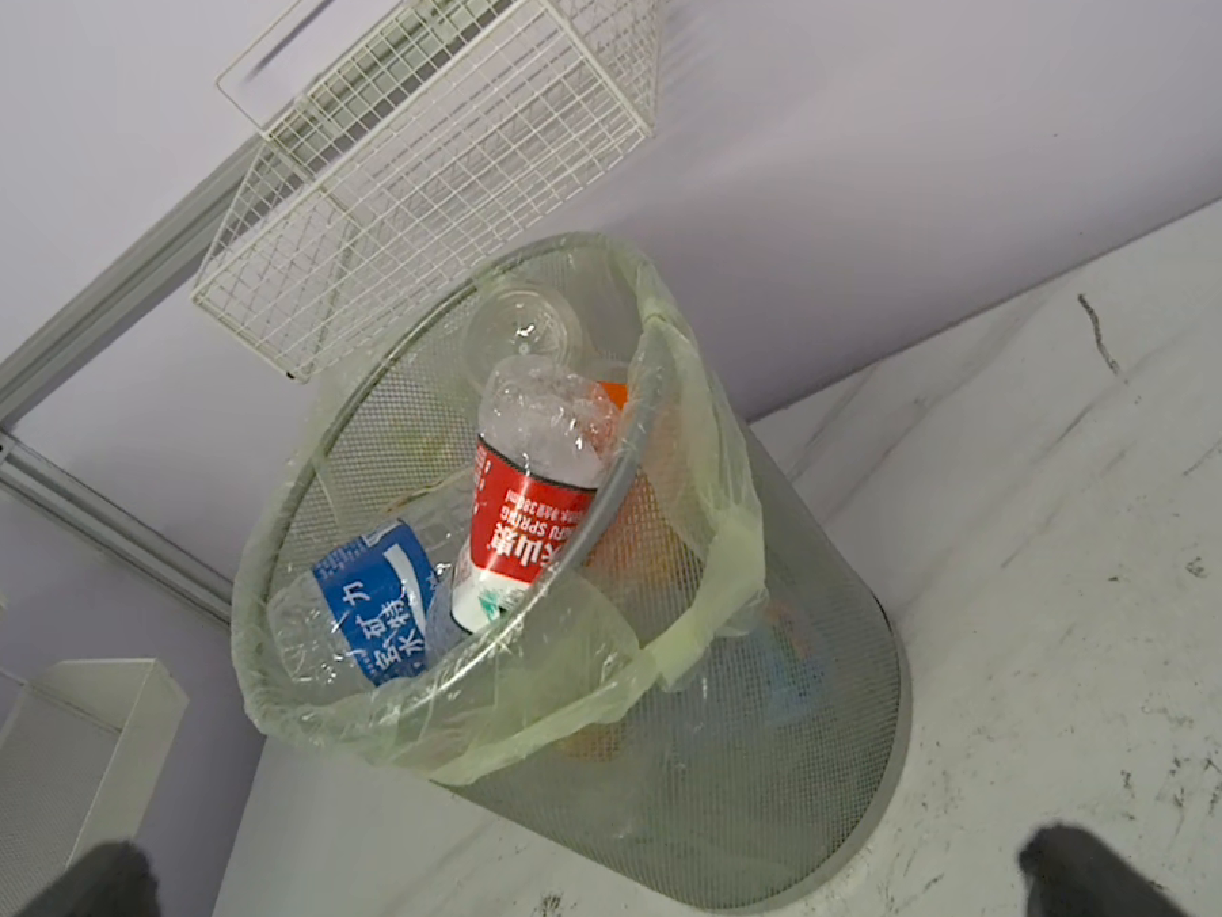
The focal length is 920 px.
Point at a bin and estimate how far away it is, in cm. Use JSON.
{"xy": [680, 712], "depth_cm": 38.9}
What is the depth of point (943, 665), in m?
0.516
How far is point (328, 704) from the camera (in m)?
0.388
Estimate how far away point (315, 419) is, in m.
0.538
